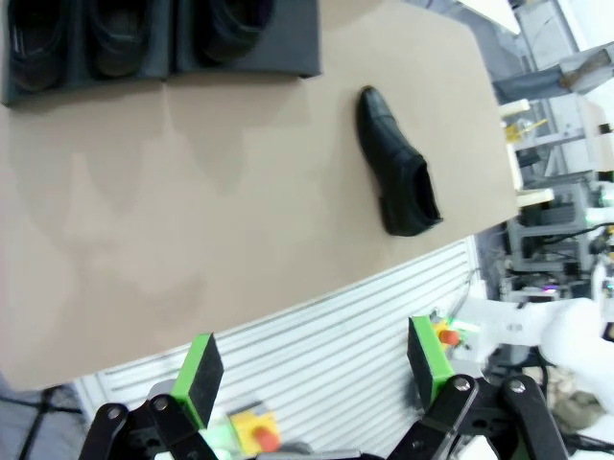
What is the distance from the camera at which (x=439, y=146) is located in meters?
0.705

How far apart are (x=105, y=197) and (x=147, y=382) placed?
324mm

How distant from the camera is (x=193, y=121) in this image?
1.436 feet

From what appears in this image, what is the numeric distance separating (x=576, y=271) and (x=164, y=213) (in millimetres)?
2688

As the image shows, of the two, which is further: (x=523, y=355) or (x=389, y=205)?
(x=523, y=355)

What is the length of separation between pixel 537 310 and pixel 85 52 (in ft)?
3.253

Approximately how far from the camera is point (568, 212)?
2.132m

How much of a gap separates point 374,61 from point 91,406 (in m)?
0.814

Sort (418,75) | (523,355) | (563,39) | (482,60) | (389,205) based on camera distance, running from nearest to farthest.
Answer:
(389,205), (418,75), (482,60), (523,355), (563,39)

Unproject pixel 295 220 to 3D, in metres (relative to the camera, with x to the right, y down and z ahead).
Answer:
(-0.023, -0.023, 0.514)

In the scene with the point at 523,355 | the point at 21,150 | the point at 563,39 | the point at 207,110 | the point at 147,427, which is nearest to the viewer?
the point at 147,427

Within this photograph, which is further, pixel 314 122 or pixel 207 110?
pixel 314 122

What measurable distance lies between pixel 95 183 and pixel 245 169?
20.5 cm

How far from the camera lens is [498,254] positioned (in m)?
2.408

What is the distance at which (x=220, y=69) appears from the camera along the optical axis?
1.301 ft

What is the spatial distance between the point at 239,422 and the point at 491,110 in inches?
38.76

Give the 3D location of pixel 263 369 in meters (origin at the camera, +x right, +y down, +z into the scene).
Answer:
(-0.089, 0.251, 0.622)

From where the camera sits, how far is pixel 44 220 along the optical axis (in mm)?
333

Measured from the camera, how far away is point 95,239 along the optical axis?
36.8 centimetres

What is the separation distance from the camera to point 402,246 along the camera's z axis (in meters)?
0.629

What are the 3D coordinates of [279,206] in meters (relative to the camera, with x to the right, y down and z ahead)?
(-0.045, -0.044, 0.502)

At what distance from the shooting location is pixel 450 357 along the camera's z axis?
0.863 m

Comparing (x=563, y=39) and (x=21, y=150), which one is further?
(x=563, y=39)
